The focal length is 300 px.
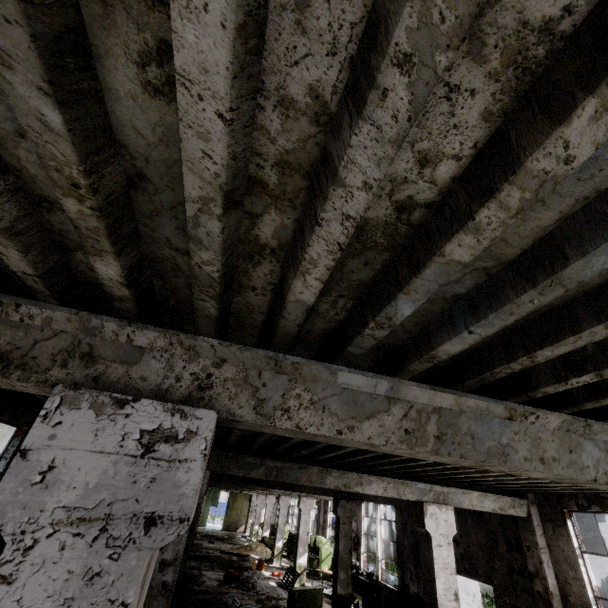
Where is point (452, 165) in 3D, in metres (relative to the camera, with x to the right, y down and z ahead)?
(0.55, -0.51, 1.13)

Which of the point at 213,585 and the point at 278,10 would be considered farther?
the point at 213,585

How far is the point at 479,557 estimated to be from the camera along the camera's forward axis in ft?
30.9

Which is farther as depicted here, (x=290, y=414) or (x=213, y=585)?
(x=213, y=585)

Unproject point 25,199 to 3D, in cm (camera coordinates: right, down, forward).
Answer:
(-137, -51, 150)

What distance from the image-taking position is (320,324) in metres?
2.22

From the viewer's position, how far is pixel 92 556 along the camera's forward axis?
129 cm

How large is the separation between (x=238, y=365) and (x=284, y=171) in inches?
46.1

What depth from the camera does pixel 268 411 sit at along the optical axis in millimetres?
1876

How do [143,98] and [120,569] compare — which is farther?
[120,569]

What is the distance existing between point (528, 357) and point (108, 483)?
2461mm

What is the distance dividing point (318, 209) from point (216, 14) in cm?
63

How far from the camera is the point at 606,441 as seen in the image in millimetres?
2334

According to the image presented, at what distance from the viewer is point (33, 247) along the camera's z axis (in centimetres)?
167

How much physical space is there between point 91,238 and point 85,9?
88 centimetres

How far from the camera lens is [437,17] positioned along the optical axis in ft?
2.24

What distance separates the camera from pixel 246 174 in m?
1.24

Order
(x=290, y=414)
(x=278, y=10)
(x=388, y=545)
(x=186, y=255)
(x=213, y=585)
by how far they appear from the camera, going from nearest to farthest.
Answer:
(x=278, y=10)
(x=186, y=255)
(x=290, y=414)
(x=213, y=585)
(x=388, y=545)

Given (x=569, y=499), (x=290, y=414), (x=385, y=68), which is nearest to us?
(x=385, y=68)

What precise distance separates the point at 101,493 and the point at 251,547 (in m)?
28.8

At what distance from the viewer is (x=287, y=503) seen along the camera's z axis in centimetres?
2209

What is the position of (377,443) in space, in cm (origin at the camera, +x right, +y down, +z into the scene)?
(48, 91, 198)

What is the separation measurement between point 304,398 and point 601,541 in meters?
21.8
